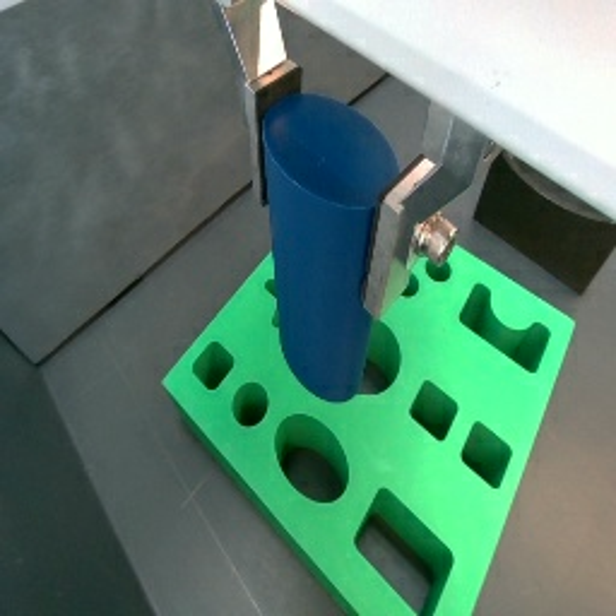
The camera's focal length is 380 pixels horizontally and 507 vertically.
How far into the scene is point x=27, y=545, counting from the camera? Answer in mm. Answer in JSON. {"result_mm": 214}
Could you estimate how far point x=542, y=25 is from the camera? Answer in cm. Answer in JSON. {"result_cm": 6.3}
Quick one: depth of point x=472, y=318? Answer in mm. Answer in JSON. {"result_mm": 338}
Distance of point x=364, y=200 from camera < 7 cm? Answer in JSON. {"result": false}
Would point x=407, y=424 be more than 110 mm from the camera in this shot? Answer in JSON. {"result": true}
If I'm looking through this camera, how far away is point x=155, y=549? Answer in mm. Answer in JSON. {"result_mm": 278}
